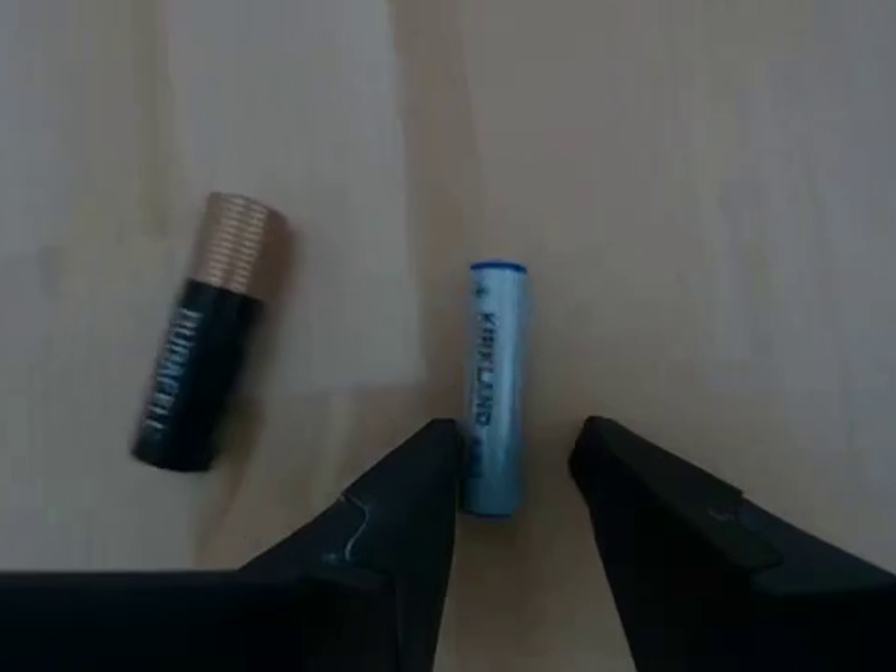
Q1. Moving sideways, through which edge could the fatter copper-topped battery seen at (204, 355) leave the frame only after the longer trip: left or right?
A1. right

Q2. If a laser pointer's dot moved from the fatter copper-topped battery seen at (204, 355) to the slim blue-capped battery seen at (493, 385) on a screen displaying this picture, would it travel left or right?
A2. right

